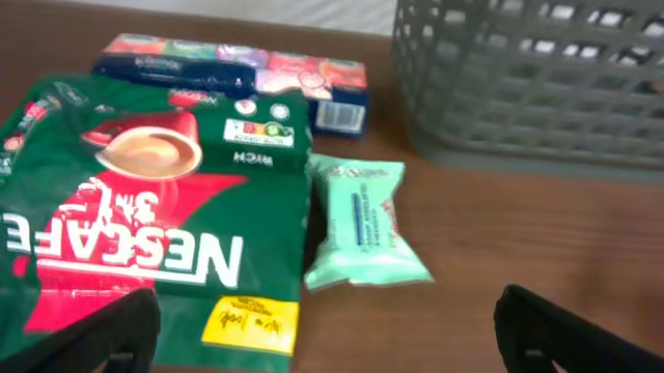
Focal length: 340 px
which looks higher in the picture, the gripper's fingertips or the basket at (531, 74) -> The basket at (531, 74).
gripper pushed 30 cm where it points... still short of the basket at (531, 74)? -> No.
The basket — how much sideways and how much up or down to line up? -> 15.4 cm to the right and 3.7 cm up.
